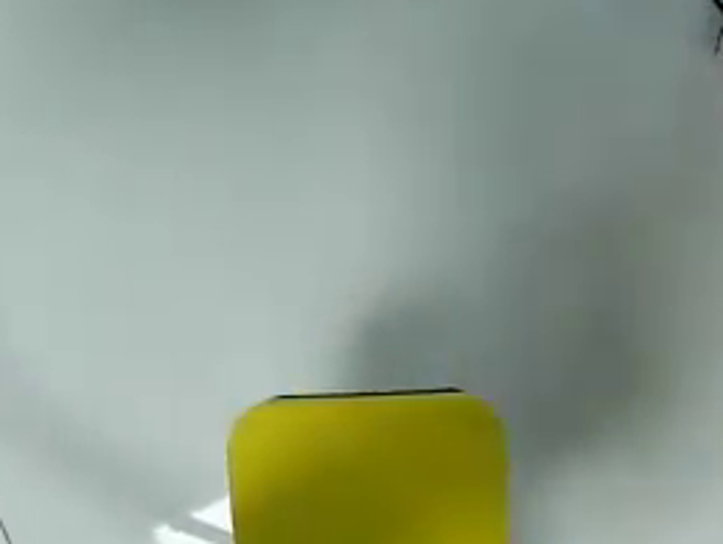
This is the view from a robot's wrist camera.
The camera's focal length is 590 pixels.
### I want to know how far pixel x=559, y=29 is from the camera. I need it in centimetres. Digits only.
20

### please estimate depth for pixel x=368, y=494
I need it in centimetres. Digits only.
9

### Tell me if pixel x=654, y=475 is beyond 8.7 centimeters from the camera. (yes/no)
Yes.

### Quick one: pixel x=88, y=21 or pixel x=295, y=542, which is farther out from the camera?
pixel x=88, y=21

